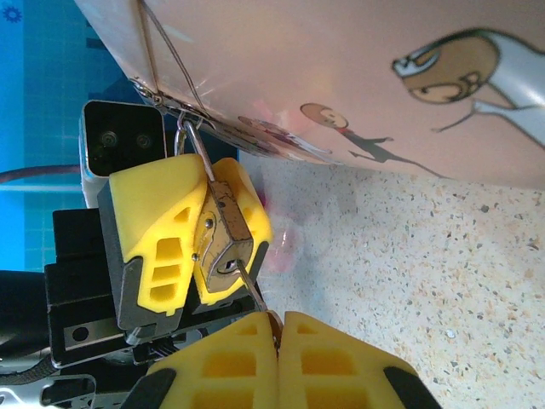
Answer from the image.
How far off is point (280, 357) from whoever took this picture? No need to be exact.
Approximately 67 mm
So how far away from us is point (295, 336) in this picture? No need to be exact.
Approximately 76 mm
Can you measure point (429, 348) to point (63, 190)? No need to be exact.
Approximately 699 mm
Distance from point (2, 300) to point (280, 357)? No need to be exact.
Approximately 196 mm
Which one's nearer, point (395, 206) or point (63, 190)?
Point (395, 206)
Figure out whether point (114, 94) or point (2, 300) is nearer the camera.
Point (2, 300)
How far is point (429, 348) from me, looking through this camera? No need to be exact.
Approximately 171 mm
